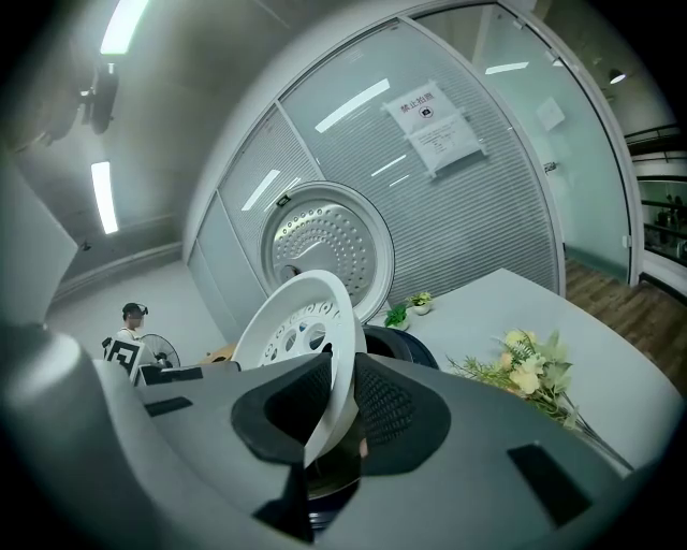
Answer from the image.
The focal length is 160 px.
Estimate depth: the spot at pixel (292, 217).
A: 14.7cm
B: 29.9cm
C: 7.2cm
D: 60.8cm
B
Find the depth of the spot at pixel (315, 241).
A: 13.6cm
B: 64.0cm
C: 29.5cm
C
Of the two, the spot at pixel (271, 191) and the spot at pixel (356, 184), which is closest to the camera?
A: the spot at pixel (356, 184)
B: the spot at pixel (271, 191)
A
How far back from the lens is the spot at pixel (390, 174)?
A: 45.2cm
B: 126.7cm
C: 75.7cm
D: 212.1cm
C
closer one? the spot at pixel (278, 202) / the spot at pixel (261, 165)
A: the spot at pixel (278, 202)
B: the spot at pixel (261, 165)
A
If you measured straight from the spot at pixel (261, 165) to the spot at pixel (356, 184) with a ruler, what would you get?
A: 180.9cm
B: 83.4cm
B
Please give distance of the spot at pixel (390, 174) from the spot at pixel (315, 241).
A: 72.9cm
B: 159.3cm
A
